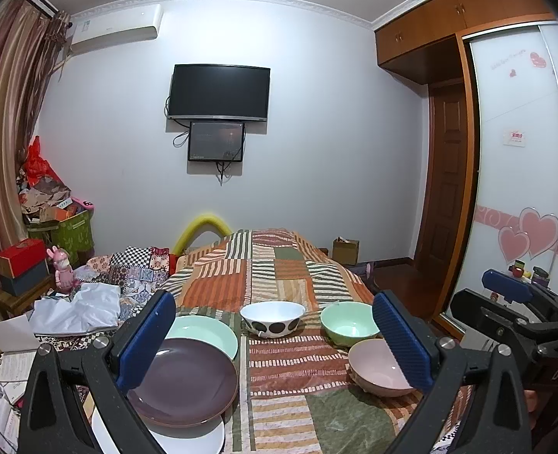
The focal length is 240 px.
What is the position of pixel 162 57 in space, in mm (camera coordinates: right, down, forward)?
(-908, -1327, 1335)

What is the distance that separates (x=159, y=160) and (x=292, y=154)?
1.03 metres

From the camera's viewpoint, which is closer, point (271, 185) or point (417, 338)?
point (417, 338)

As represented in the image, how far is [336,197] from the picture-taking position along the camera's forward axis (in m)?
2.00

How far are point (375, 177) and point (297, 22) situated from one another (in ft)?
5.30

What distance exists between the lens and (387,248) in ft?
7.63

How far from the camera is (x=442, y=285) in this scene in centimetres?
189.3

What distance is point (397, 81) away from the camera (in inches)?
73.83

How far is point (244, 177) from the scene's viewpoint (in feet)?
5.79

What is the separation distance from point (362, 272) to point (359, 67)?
1825 mm

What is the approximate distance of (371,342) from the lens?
397mm

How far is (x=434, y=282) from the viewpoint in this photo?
199.7 centimetres

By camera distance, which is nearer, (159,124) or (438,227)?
(159,124)

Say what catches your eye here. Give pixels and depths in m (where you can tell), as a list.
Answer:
- patchwork bedspread (286, 412): 0.274 m
- pink toy (64, 270)
- purple plate (186, 381): 0.312 m
- mint bowl (350, 323): 0.522 m
- pink bowl (377, 367): 0.362 m
- mint plate (205, 332): 0.470 m

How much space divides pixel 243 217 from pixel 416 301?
161.1 centimetres

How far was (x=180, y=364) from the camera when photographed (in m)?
0.34

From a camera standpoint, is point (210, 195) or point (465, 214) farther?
point (210, 195)

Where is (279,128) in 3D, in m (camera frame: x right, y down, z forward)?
(0.006, -0.763, 1.729)
